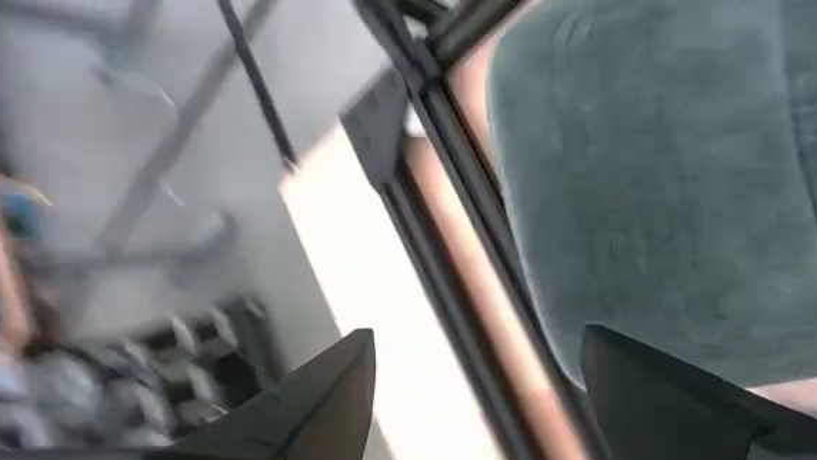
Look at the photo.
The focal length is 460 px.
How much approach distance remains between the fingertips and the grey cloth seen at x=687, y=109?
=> Still 4.8 cm.
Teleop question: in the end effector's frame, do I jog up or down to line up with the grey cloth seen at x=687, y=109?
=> Shift up.
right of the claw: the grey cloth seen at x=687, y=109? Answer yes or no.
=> yes
